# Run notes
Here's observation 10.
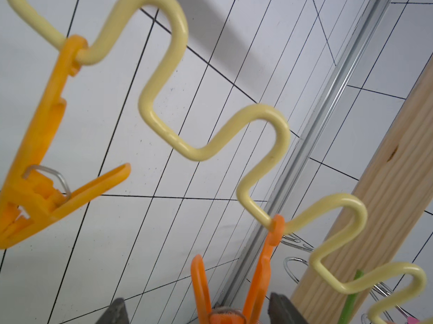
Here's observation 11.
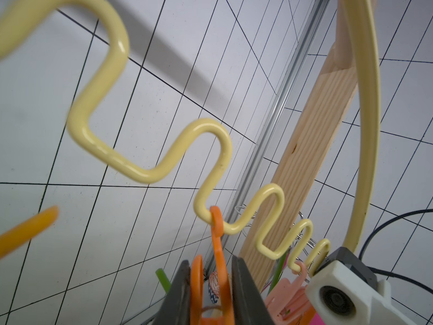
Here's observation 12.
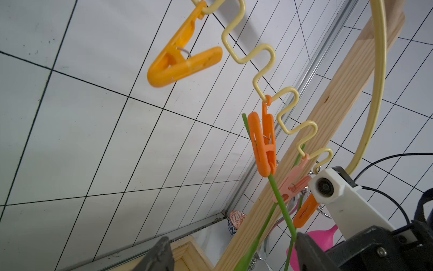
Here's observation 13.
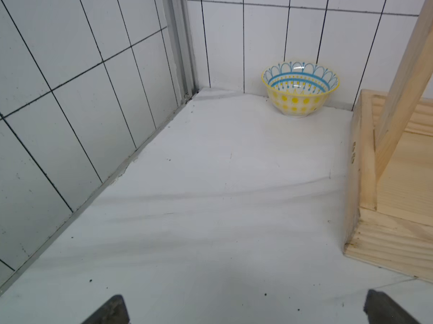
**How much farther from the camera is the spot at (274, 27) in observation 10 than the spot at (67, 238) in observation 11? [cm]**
9.4

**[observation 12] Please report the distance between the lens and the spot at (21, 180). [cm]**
22.1

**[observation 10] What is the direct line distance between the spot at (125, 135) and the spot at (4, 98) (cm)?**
9.4

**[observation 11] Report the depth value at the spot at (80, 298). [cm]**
27.9

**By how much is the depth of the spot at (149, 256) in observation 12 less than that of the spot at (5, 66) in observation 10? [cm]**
5.8

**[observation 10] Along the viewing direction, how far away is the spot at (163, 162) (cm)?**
27.4

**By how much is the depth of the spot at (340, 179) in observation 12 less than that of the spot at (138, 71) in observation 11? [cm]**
6.4

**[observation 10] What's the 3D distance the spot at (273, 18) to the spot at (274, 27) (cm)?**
1.3

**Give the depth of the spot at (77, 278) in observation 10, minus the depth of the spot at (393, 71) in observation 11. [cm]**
-22.6

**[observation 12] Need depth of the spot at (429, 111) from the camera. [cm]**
42.4

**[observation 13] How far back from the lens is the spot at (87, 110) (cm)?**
34.6

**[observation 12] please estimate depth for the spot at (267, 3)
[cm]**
34.2

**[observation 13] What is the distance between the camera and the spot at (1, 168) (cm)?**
27.2

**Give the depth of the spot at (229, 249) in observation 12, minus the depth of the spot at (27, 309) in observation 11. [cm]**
11.3

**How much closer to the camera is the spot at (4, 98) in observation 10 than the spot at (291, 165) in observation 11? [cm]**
10.5

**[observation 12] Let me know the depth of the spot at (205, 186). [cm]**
52.2

